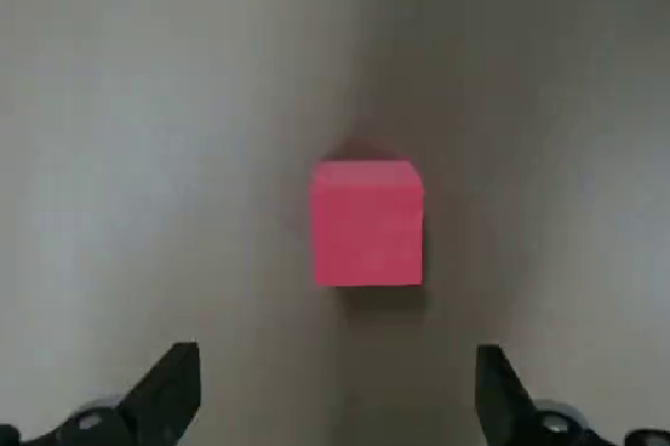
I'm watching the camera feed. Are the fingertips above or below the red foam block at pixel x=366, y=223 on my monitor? below
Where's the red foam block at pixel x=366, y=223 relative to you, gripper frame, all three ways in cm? 0.7 centimetres right, 2.5 centimetres up and 10.0 centimetres forward
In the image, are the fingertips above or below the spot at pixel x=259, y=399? above
